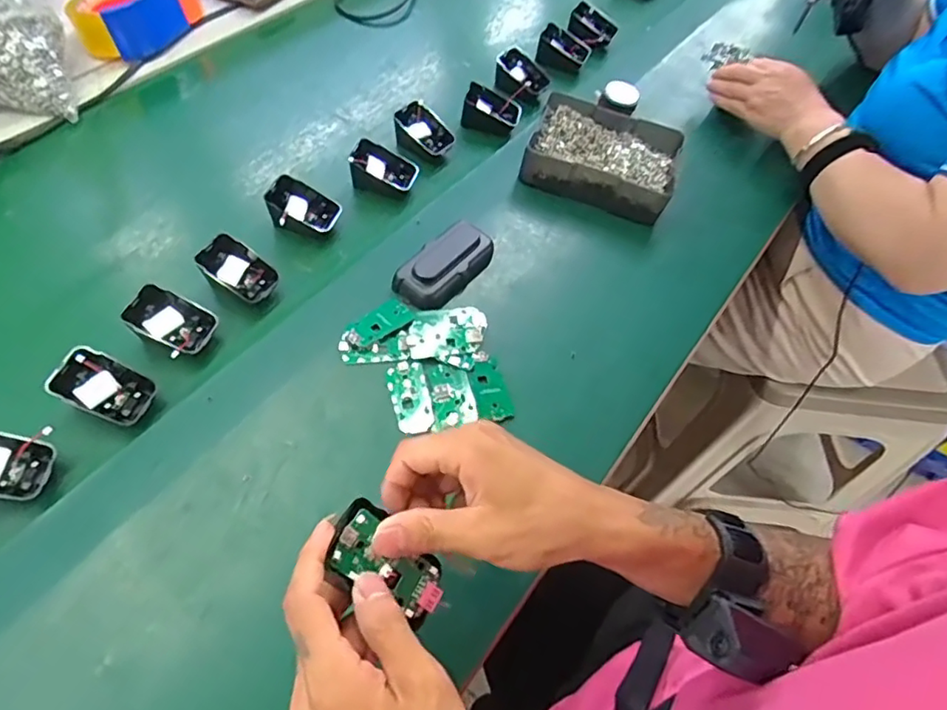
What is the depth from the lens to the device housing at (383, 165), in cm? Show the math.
Edges: (348, 157), (412, 187)
Physical size parallel to the image plane ~ 7.5 cm
Apparent size = sqrt((412 - 348)**2 + (187 - 157)**2) = 71 px
Focal length ~ 580 px
Distance from the camera = focal length * physical size / apparent size = 580 * 7.5 / 71 = 61.3 cm
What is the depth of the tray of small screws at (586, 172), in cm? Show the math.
Edges: (530, 138), (674, 186)
Physical size parallel to the image plane ~ 16.8 cm
Apparent size = sqrt((674 - 530)**2 + (186 - 138)**2) = 152 px
Distance from the camera = focal length * physical size / apparent size = 580 * 16.8 / 152 = 64.1 cm
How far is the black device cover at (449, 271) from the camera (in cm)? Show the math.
Edges: (405, 301), (484, 232)
Physical size parallel to the image plane ~ 10.0 cm
Apparent size = sqrt((484 - 405)**2 + (301 - 232)**2) = 105 px
Distance from the camera = focal length * physical size / apparent size = 580 * 10.0 / 105 = 55.2 cm
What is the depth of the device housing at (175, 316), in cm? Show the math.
Edges: (134, 298), (207, 345)
Physical size parallel to the image plane ~ 7.5 cm
Apparent size = sqrt((207 - 134)**2 + (345 - 298)**2) = 87 px
Distance from the camera = focal length * physical size / apparent size = 580 * 7.5 / 87 = 50.0 cm
